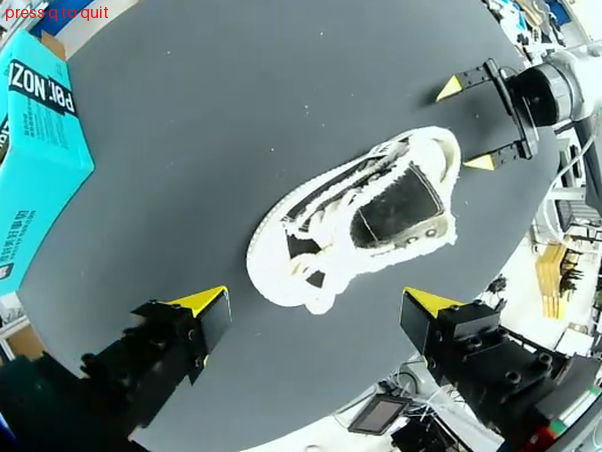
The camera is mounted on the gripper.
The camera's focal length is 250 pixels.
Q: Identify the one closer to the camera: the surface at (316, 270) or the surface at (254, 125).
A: The surface at (316, 270)
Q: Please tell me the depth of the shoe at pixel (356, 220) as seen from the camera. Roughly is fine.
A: 188 mm
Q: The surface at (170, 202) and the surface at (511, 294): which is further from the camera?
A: The surface at (511, 294)
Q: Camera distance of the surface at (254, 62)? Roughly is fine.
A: 234 mm
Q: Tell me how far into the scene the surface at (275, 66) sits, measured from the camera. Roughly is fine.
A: 238 mm
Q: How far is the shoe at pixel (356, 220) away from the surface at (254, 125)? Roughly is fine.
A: 149 mm
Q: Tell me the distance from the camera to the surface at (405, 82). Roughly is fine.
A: 259 mm
